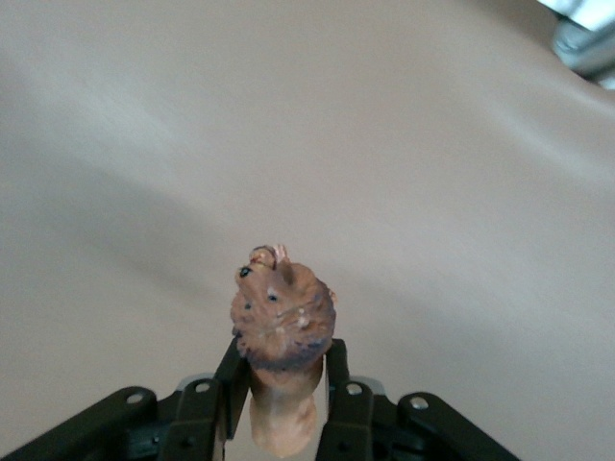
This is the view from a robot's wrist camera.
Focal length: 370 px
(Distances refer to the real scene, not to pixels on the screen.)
How far are the spot at pixel (44,348) and the spot at pixel (116,263) from each other? Reply in plain English. -> approx 10 cm
Does the spot at pixel (130,445) lie farther from the camera than the spot at pixel (491,324)? -> no
What's the range from the camera to the spot at pixel (16,365)? Reply in plain English. -> Maybe 34 cm.
If you stretched a string from the spot at pixel (491,324) straight to the spot at pixel (130,445), how long would it be? Reply in plain English. -> It comes to 35 cm.
How far does the camera sit from the spot at pixel (116,263)? Reply in plain English. -> 34 cm, roughly.
If I'm looking through this camera, how far away is the spot at pixel (470,97)? Reply in plain English. -> I'd estimate 35 cm.
Distance from the spot at pixel (16,365) to the spot at pixel (584,121)? Reply in plain English. -> That's roughly 58 cm.
